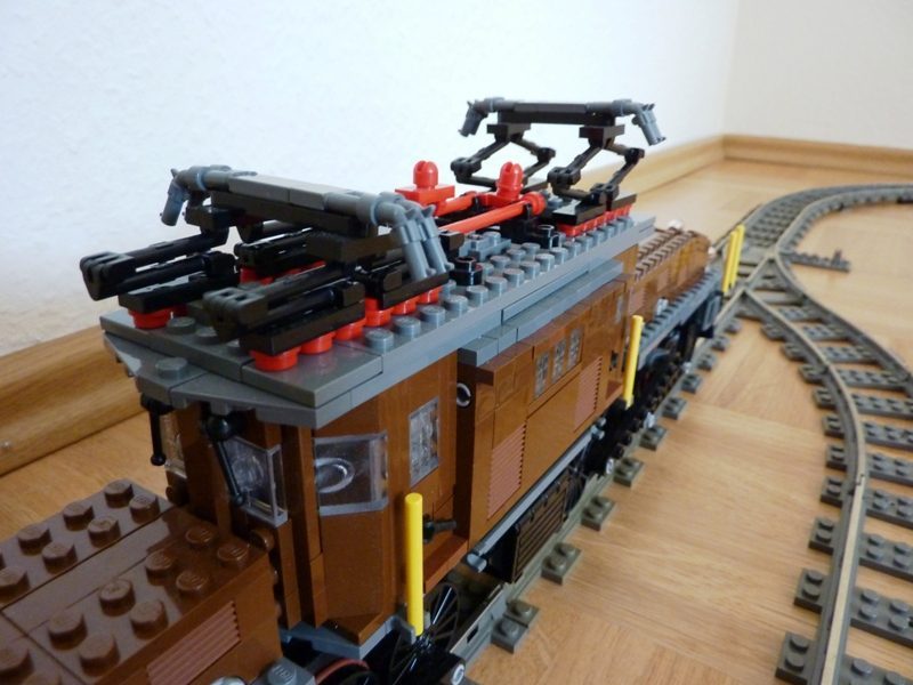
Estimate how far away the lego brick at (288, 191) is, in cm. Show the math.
Endpoints: (228, 178), (348, 191)
Physical size ~ 2.2 cm
Size in the image = sqrt((348 - 228)**2 + (191 - 178)**2) = 121 px
Focal length ~ 660 px
Distance from the camera = focal length * physical size / size in the image = 660 * 2.2 / 121 = 12.0 cm
